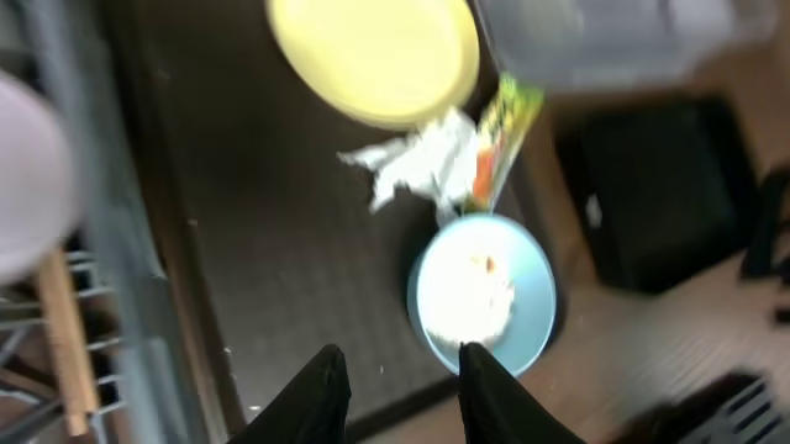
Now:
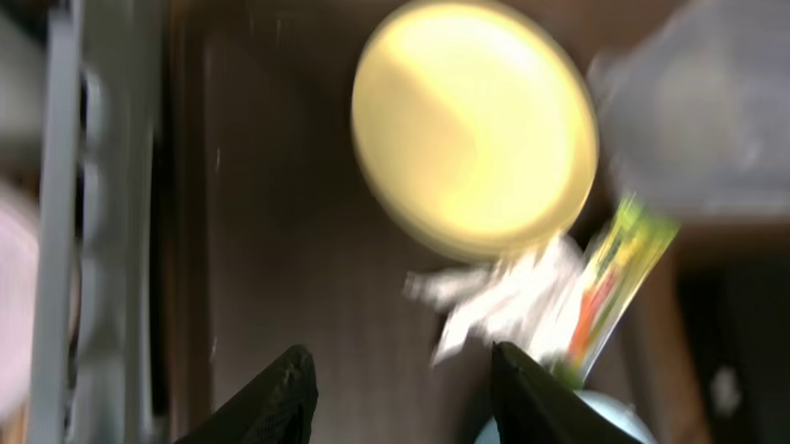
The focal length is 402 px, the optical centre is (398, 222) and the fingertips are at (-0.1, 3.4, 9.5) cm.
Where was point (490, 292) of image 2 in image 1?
[408, 155]
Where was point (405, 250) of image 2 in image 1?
[333, 136]
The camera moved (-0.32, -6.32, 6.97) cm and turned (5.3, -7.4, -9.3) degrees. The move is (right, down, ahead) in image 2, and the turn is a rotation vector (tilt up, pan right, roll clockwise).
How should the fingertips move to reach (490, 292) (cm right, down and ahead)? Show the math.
In image 1: (408, 155)
Lens distortion: small
Corrected for the turn = (408, 155) rotated by (-5.3, 7.4, 9.3) degrees = (468, 199)
Shift in y = 199 - 292 = -93 px
Pixels from centre = 199 - 222 = -23 px
Depth = (focal length * move down - pixels from centre * move ahead) / shift = (402 * (-6.32) - (-23) * 6.97) / (-93) = (-2540.64 - (-160.31)) / (-93) = -2380.33 / (-93) = 25.6 cm
Right of the camera = (x - centre x) * depth / focal length = (490 - 398) * 25.6 / 402 = 5.9 cm
Down from the camera = (y - centre y) * depth / focal length = (292 - 222) * 25.6 / 402 = 4.5 cm
From the fingertips = (right, down, depth) - fingertips = (5.9, 4.5, 25.6) - (-0.1, 3.4, 9.5) = (6.0, 1.1, 16.1) cm
Between the fingers? no
